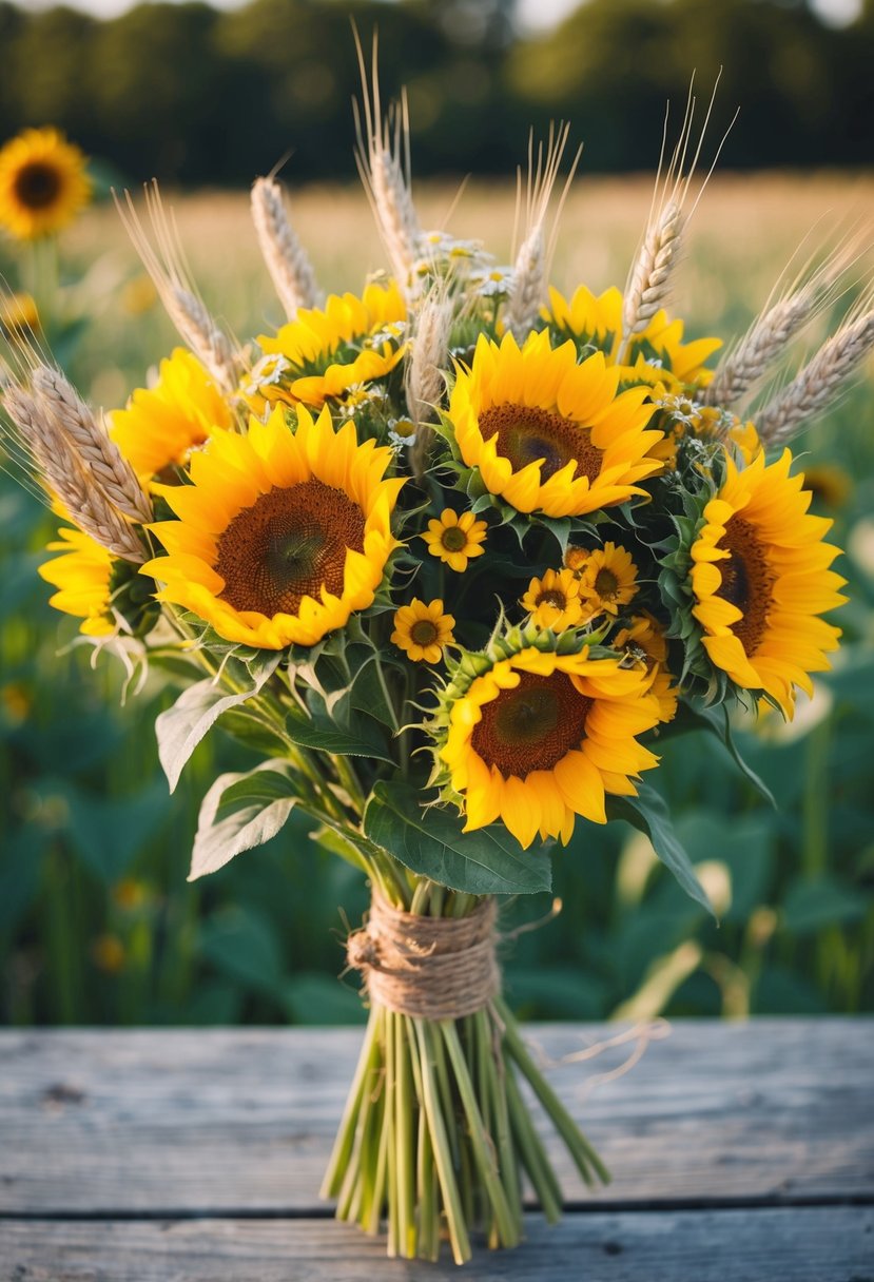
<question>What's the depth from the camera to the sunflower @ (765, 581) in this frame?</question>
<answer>69.3 centimetres</answer>
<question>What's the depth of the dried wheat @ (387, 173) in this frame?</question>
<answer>75.3 centimetres</answer>
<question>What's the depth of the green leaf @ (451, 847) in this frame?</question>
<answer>70.7 centimetres</answer>
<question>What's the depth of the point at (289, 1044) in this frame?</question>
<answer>101.8 centimetres</answer>
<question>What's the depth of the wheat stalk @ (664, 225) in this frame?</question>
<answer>70.7 centimetres</answer>
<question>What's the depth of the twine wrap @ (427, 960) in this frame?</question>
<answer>78.4 centimetres</answer>
